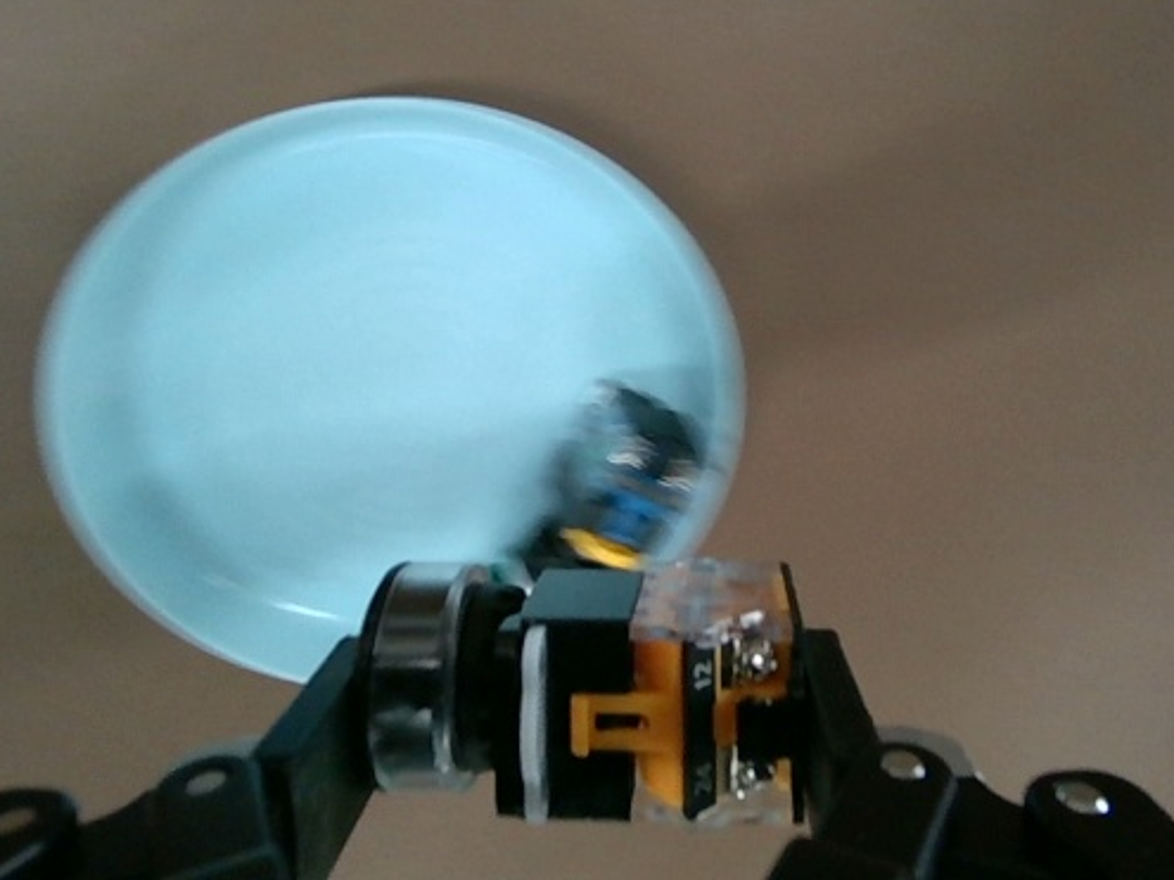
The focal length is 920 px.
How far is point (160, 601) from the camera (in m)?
0.266
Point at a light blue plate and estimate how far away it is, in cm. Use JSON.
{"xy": [333, 340], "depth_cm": 26.2}
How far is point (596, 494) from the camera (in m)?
0.259
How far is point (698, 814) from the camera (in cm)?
12.7
